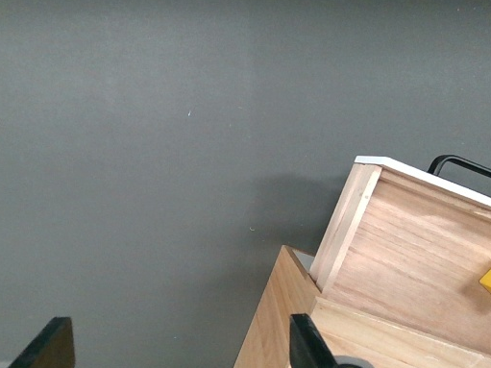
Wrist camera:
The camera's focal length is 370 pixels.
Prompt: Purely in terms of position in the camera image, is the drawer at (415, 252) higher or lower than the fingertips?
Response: Higher.

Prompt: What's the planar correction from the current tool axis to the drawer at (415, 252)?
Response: 0.283 m to the right / 0.035 m down.

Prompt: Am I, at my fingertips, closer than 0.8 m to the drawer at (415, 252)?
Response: Yes.

